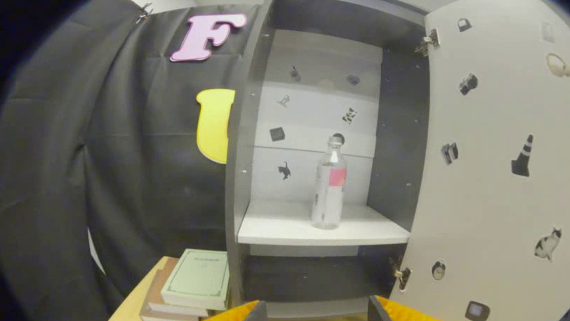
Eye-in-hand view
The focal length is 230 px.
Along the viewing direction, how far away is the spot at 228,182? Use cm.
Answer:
Around 33.8 centimetres.
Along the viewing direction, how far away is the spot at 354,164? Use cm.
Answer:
Around 66.6 centimetres.
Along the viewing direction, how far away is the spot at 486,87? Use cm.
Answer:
Around 22.4 centimetres.
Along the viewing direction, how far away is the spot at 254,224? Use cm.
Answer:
Around 43.3 centimetres.
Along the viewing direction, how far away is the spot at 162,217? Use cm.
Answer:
Around 77.9 centimetres.
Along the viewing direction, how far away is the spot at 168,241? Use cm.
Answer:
Around 78.5 centimetres.
